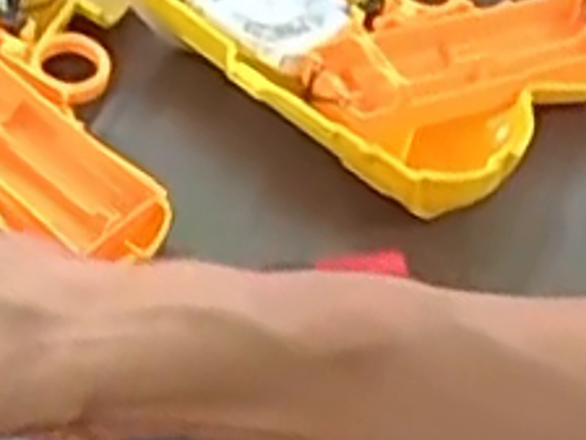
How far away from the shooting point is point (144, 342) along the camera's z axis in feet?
0.979

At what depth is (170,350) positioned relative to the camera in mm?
300

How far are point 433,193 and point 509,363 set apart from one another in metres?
0.130

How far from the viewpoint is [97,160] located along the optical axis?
444 millimetres

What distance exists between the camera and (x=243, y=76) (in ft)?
1.481

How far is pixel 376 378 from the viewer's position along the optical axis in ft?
1.006

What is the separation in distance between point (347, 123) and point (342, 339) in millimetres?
143

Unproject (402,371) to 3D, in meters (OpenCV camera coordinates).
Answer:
(0.023, 0.031, 0.306)

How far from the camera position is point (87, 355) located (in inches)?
11.71

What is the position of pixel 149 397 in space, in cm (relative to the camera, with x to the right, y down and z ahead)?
(-2.9, 3.6, 30.4)

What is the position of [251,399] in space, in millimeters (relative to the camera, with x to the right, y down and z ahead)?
(-9, 37, 307)

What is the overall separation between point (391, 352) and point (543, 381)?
0.109ft

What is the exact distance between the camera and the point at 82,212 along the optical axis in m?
0.438

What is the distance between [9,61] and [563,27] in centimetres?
18.2

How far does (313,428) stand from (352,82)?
17.3 centimetres

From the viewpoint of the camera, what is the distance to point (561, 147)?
1.541 feet

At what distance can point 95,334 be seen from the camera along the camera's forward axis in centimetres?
29.7
